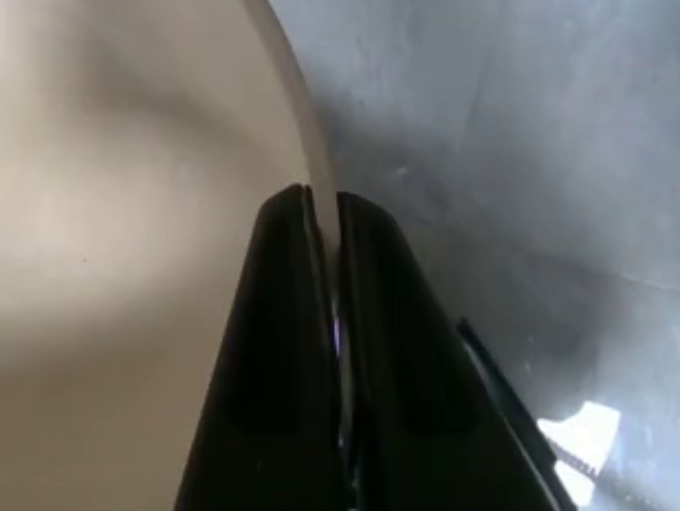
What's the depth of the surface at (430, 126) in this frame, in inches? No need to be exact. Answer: The depth is 28in.
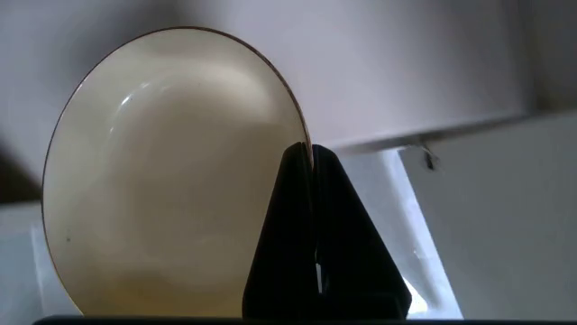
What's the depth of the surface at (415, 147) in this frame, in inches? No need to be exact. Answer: The depth is 18in.
